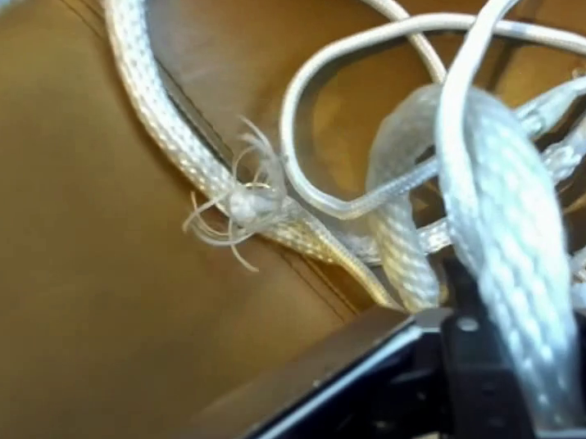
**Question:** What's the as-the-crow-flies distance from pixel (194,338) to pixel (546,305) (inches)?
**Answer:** Pixel (194,338) and pixel (546,305) are 5.1 inches apart.

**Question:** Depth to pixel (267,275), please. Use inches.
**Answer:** Pixel (267,275) sits 10.2 inches from the camera.

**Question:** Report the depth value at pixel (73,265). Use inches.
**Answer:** The range from the camera to pixel (73,265) is 7.8 inches.

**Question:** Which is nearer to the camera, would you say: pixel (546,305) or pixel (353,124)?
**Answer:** Of pixel (546,305) and pixel (353,124), the shallower in depth is pixel (546,305).

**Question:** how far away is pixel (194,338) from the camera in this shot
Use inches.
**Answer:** From the lens, pixel (194,338) is about 8.6 inches away.

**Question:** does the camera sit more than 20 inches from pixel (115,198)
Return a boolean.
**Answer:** false

